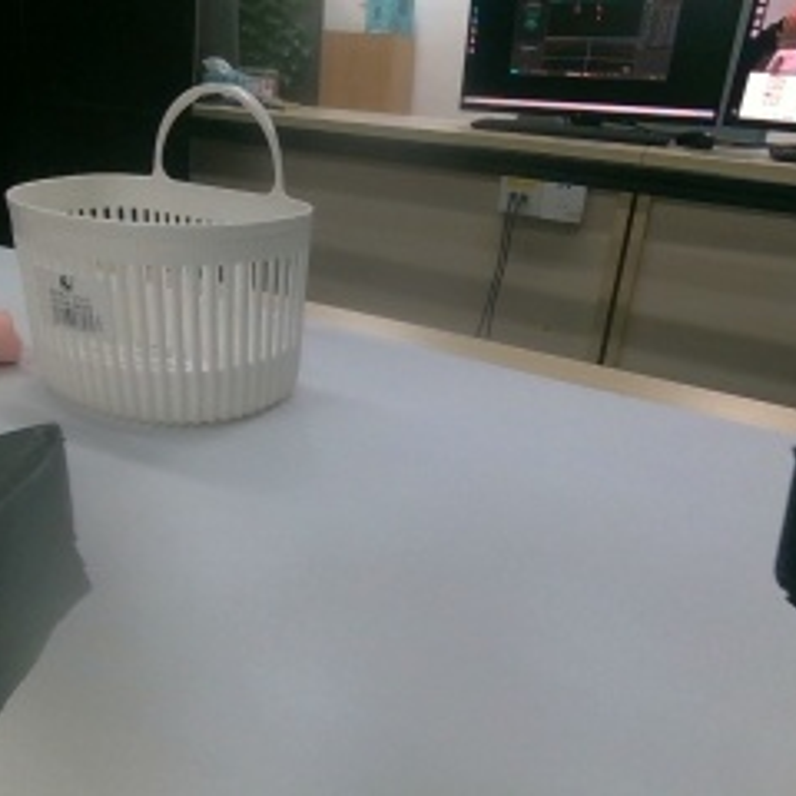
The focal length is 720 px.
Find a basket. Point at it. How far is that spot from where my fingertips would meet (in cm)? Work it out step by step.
Where the fingertips would meet: at (416, 451), depth ≈ 11.2 cm
Basket: at (164, 260), depth ≈ 31.3 cm
Forward = object depth − fingertip depth = 31.3 − 11.2 = 20.1 cm
Right of the fingertips ≈ -9.4 cm
Down from the fingertips ≈ -6.8 cm
Distance = √(forward² + right² + down²) = √(20.1² + (-9.4)² + (-6.8)²) = 23.2 cm
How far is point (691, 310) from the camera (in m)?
1.419
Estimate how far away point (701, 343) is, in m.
1.434
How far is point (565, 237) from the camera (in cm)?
146.4
